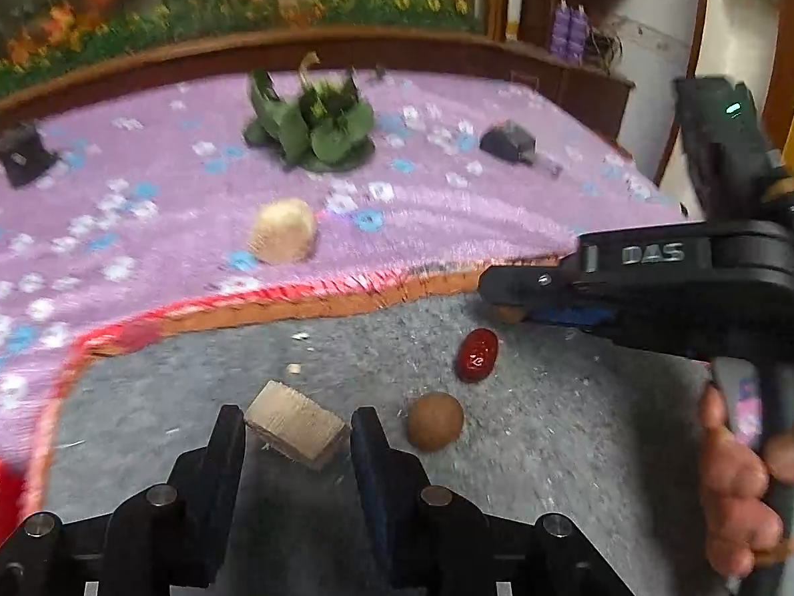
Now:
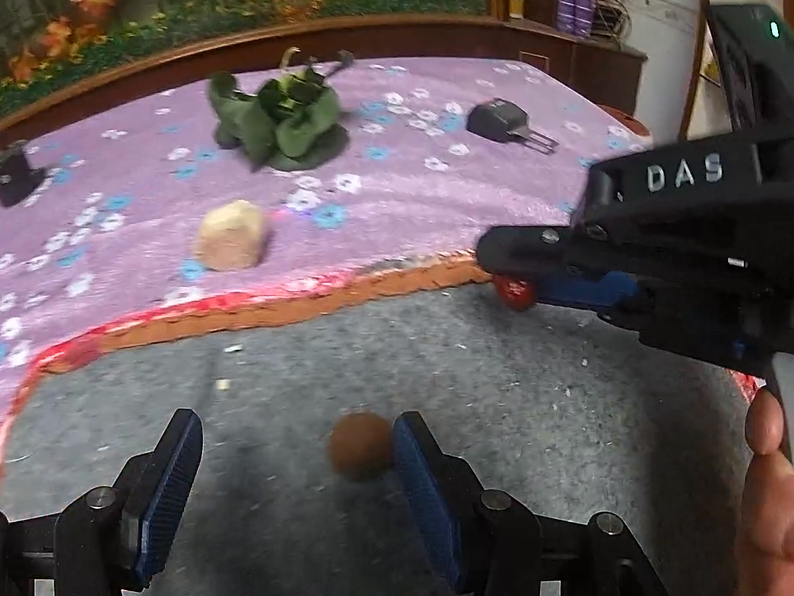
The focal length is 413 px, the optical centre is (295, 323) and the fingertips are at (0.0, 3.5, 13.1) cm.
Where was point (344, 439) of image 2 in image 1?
[424, 416]
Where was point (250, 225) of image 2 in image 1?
[306, 223]
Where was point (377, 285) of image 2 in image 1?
[425, 285]
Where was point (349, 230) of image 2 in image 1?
[389, 235]
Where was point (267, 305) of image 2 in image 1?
[328, 297]
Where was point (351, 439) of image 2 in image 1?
[431, 416]
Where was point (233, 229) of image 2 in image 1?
[291, 226]
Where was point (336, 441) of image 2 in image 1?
[414, 418]
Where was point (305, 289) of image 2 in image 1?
[362, 285]
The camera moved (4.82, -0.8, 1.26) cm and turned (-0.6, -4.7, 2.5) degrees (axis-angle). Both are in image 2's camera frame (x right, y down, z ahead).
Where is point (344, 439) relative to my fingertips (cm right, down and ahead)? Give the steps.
Match in image 1: (424, 416)
Lens distortion: small
Without the rotation = (424, 416) rotated by (0.6, 4.7, -2.5) degrees = (466, 408)
Parallax in x = 466 − 344 = 122 px
Pixels from centre = 466 − 295 = 171 px
Depth = (focal length × move right − pixels from centre × move ahead) / parallax = (413 × 4.82 − 171 × 1.26) / 122 = (1990.66 − 215.46) / 122 = 1775.2 / 122 = 14.6 cm
Right of the camera ≈ 1.8 cm
Down from the camera ≈ 4.3 cm
From the fingertips = (right, down, depth) − fingertips = (1.8, 4.3, 14.6) − (0.0, 3.5, 13.1) = (1.8, 0.8, 1.5) cm
Between the fingers? maybe
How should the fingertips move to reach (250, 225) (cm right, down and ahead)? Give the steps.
Match in image 1: (306, 223)
Lens distortion: small
Without the rotation = (306, 223) rotated by (0.6, 4.7, -2.5) degrees = (336, 217)
Parallax in x = 336 − 250 = 86 px
Pixels from centre = 336 − 295 = 41 px
Depth = (focal length × move right − pixels from centre × move ahead) / parallax = (413 × 4.82 − 41 × 1.26) / 86 = (1990.66 − 51.66) / 86 = 1939 / 86 = 22.5 cm
Right of the camera = (x − centre x) × depth / focal length = (250 − 295) × 22.5 / 413 = -2.5 cm
Down from the camera = (y − centre y) × depth / focal length = (225 − 323) × 22.5 / 413 = -5.3 cm
From the fingertips = (right, down, depth) − fingertips = (-2.5, -5.3, 22.5) − (0.0, 3.5, 13.1) = (-2.5, -8.8, 9.4) cm
Between the fingers? no
